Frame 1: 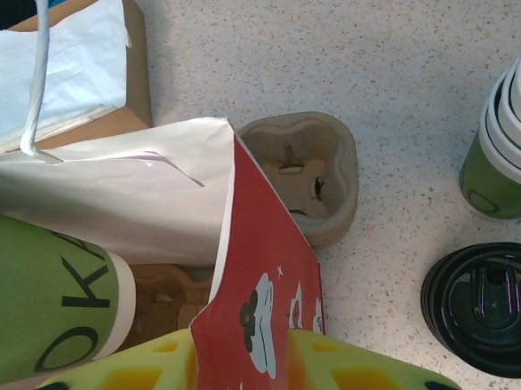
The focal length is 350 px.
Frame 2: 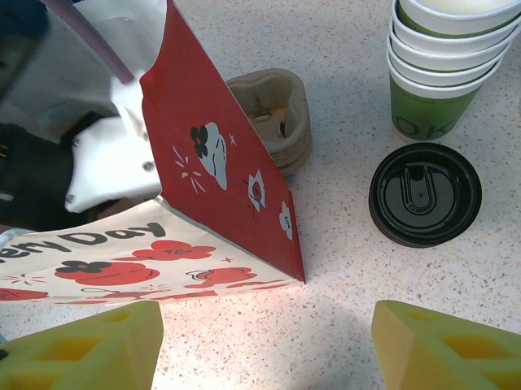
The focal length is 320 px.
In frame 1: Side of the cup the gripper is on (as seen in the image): right
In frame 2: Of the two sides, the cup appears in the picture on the right.
